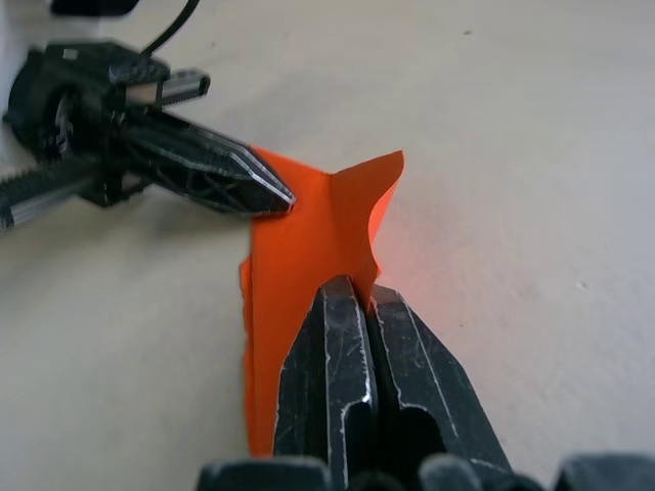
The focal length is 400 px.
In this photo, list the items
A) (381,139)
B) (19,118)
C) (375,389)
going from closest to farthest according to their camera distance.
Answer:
(375,389) < (19,118) < (381,139)

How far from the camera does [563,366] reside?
10.2cm

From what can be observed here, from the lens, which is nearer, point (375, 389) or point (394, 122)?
point (375, 389)

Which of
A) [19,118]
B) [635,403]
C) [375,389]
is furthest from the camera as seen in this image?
[19,118]

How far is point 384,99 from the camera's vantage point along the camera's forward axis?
0.195 m

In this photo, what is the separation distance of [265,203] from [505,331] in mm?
89

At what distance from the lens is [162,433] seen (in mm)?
113

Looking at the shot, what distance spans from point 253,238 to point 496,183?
0.299ft

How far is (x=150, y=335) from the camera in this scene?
13.6 centimetres

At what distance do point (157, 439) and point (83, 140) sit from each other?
0.103m

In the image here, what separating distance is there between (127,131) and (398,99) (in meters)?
0.121

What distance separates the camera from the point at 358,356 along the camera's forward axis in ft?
0.216

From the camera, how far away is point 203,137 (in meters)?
0.140

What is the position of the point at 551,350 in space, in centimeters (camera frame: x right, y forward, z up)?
(5.9, 10.6, -2.9)

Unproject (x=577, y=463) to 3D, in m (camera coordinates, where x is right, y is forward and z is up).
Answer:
(0.030, 0.047, -0.027)

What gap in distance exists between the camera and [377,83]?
205 millimetres

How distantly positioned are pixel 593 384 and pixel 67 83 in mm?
179

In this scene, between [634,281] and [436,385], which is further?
[634,281]

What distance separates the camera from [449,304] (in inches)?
4.71

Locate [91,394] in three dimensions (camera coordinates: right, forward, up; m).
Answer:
(-0.075, 0.125, -0.048)

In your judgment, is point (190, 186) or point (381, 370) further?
point (190, 186)

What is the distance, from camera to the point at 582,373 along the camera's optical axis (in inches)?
3.96

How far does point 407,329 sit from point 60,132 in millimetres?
137
